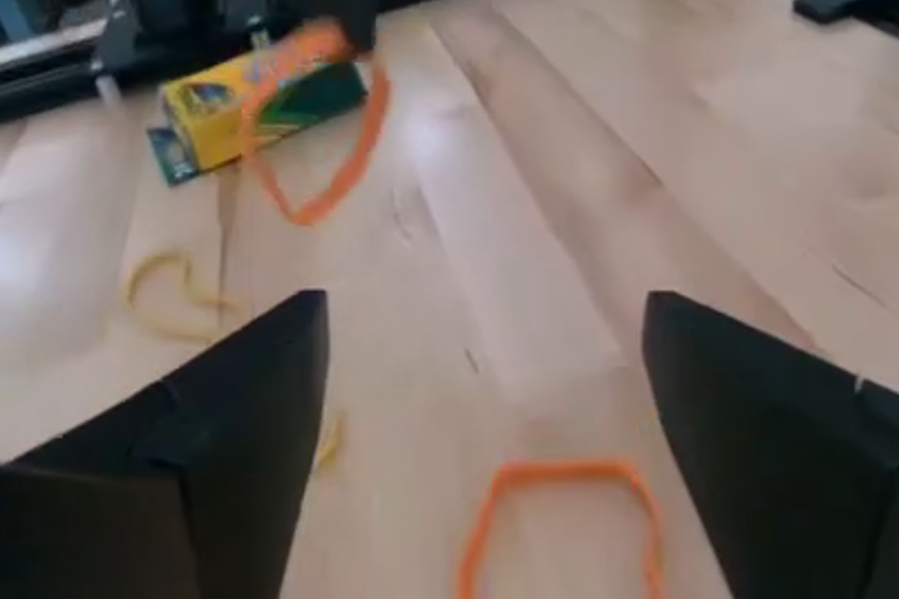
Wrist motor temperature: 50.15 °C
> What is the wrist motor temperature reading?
50.15 °C
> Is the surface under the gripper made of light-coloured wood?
Yes, it looks like light wood.
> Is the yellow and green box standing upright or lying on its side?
The yellow and green box is lying on its side.
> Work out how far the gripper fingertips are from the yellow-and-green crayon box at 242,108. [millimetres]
291 mm
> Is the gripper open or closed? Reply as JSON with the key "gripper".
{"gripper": "open"}
